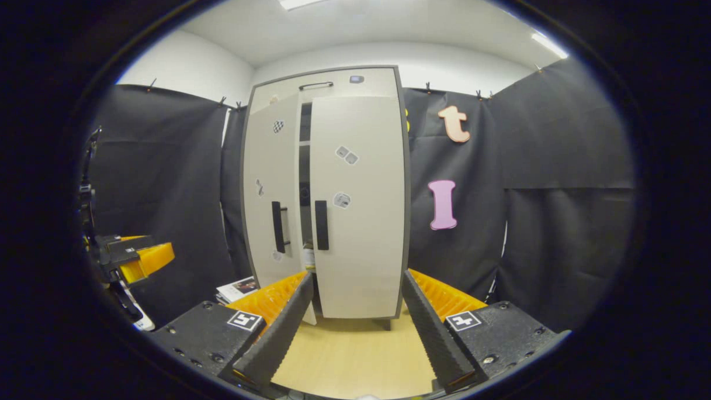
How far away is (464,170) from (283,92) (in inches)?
39.80

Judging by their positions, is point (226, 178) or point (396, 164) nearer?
point (396, 164)

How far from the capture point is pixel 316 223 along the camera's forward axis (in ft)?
1.460

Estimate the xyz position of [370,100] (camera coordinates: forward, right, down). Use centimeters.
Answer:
(45.6, 4.2, -31.6)

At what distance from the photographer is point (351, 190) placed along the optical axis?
18.41 inches

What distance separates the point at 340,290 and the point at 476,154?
1.093 meters

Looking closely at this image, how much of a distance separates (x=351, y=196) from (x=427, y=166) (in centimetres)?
69.4

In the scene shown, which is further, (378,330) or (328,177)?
(378,330)

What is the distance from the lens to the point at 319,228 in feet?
1.466

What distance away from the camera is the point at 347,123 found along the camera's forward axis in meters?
0.453

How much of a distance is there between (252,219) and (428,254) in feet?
3.074

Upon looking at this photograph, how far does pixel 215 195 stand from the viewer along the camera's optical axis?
1001 mm

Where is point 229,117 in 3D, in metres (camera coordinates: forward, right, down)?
(1.055, -0.961, -0.724)

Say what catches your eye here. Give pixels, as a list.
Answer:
- slit (306, 173)
- table (353, 361)

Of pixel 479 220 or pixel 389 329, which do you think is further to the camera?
pixel 479 220

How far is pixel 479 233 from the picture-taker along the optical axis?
3.123ft

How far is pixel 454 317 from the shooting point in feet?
0.216

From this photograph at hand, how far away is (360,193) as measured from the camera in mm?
472
